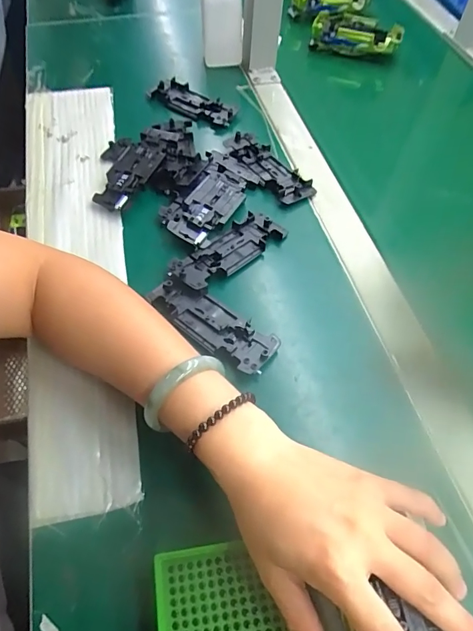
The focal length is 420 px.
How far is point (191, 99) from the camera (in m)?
0.529
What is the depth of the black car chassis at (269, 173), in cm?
47.2
